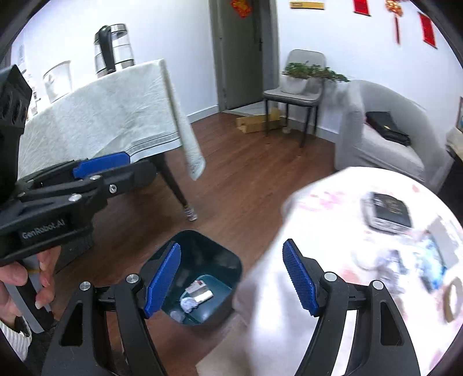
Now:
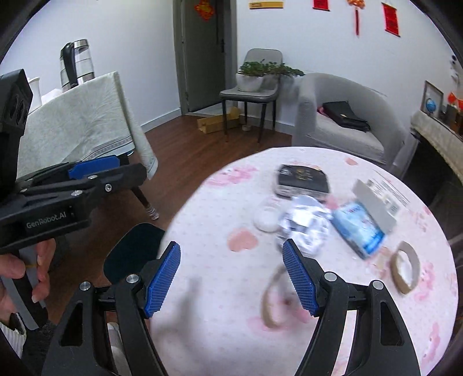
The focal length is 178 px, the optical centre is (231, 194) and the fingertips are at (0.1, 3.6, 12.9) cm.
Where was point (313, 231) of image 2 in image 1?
[412, 273]
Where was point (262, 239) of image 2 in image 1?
[362, 277]
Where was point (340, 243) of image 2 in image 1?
[416, 279]
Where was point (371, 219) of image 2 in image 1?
[439, 255]
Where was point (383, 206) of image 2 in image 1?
[452, 246]
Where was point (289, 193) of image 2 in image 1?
[381, 226]
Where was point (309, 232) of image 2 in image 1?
[408, 274]
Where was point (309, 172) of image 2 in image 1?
[396, 203]
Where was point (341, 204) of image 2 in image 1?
[419, 239]
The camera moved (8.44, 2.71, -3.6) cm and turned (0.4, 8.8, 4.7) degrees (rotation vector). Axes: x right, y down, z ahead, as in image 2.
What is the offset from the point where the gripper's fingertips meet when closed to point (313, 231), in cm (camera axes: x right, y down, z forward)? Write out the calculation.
Match in image 1: (412, 273)
Lens distortion: too large to triangulate
Estimated depth ≈ 14.4 cm
Right of the camera ≈ 7.3 cm
Down from the camera ≈ 3.3 cm
Offset = (right, down, depth) - fingertips = (7.3, 3.3, 14.4) - (0.1, 3.6, 12.9) = (7.2, -0.3, 1.5) cm
Would the fingertips close on that exact spot? no
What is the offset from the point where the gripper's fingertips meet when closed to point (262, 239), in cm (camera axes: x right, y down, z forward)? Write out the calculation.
Match in image 1: (362, 277)
Lens distortion: too large to triangulate
Estimated depth ≈ 18.0 cm
Right of the camera ≈ 3.2 cm
Down from the camera ≈ 4.7 cm
Offset = (right, down, depth) - fingertips = (3.2, 4.7, 18.0) - (0.1, 3.6, 12.9) = (3.1, 1.1, 5.1) cm
Would the fingertips close on that exact spot? no
